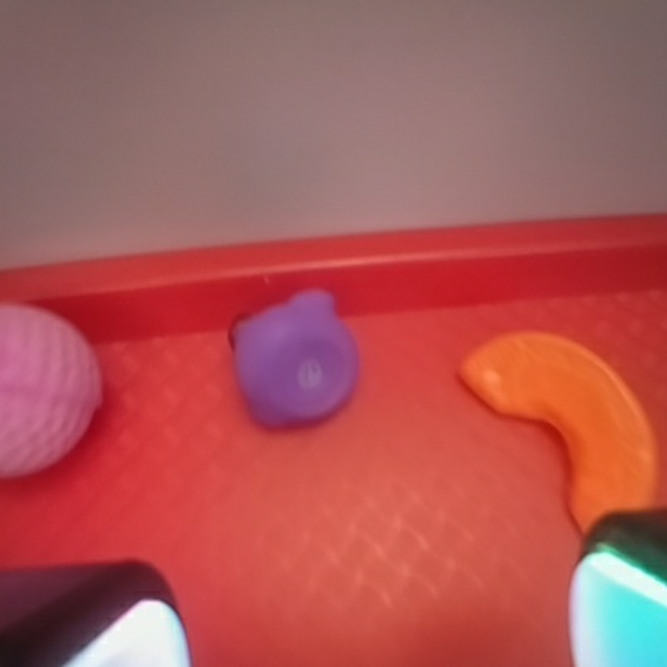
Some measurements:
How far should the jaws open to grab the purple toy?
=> 3.1 centimeters
